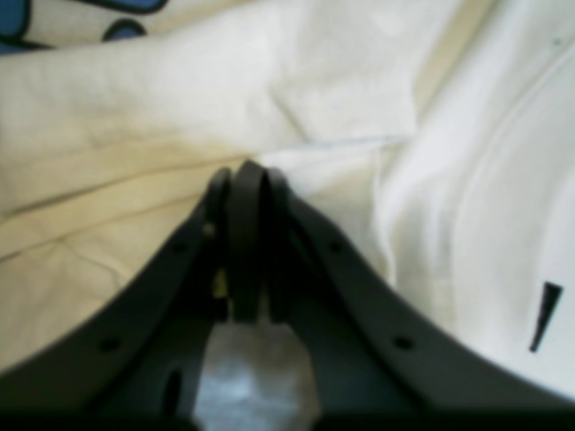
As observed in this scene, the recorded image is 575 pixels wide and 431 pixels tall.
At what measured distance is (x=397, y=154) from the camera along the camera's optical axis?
0.124 m

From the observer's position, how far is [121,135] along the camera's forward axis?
0.121m

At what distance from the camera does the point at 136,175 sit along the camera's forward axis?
12.4 centimetres

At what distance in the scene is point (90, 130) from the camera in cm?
12.0

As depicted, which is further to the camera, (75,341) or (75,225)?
(75,225)

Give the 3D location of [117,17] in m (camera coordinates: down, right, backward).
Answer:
(-0.078, -0.067, -0.137)

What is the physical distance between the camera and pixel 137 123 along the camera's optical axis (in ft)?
0.395

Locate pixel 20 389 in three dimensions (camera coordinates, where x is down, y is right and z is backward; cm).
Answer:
(2.4, -3.7, -4.7)

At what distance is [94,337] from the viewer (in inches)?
2.28

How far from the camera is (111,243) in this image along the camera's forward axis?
0.124 m

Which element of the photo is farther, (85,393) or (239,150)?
(239,150)

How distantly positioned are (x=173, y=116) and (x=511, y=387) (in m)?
0.113

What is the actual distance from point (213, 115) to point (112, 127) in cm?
3.5

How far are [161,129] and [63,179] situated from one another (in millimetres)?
39

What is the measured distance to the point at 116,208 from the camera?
0.406ft

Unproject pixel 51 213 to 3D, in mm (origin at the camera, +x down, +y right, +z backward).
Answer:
(-1, -83, -122)

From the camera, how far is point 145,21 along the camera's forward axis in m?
0.137

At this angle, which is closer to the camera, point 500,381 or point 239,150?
point 500,381

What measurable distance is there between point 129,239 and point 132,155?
29 millimetres

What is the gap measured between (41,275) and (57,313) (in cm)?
1.5

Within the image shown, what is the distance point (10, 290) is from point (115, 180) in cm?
5.6
